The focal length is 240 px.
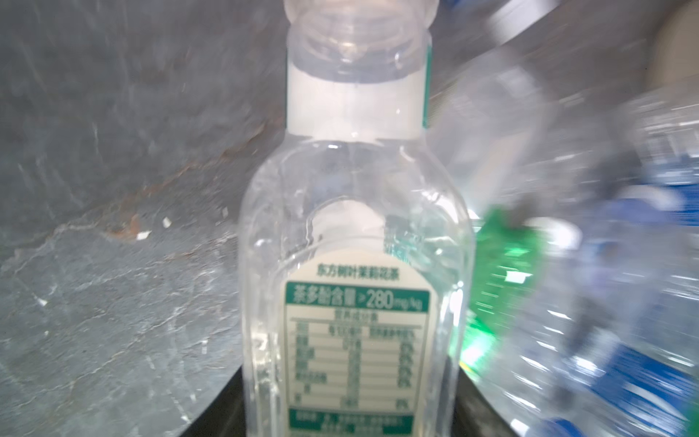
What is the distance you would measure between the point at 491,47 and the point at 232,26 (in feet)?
0.665

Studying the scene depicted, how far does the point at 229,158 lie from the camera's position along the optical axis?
15.7cm

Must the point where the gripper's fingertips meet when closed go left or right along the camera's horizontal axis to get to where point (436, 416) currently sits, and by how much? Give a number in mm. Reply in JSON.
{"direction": "right", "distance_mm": 22}

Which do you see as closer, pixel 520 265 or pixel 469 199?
pixel 520 265

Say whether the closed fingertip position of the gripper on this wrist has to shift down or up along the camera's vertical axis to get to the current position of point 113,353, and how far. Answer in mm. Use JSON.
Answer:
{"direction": "down", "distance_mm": 30}

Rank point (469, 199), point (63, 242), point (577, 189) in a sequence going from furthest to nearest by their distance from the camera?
point (577, 189) → point (469, 199) → point (63, 242)

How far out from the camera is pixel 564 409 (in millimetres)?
241

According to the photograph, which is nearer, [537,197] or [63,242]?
[63,242]

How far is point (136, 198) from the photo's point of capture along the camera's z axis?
0.475 feet

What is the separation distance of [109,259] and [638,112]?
46.6 cm

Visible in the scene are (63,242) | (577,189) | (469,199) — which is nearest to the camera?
(63,242)

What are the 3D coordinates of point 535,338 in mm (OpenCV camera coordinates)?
(174, 115, 228)

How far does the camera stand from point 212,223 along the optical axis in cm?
15.6

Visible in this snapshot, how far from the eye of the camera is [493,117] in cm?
21.0

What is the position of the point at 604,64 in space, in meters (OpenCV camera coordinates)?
(0.255, -0.132, 0.243)

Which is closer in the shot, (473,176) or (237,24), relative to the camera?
(237,24)

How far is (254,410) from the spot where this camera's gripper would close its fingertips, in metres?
0.039

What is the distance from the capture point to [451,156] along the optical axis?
0.200 metres

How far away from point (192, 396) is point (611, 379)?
0.326 metres

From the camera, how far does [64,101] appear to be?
135mm

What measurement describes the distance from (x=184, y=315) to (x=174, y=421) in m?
0.063

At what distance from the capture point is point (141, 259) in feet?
0.480

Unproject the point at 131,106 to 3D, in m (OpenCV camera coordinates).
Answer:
(-0.128, -0.055, 0.143)

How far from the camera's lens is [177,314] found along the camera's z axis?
15.2 cm

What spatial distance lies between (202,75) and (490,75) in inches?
8.68

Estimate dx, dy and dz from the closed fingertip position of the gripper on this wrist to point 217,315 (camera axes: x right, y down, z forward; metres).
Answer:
(-0.085, 0.015, 0.064)

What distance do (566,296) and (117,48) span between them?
15.57 inches
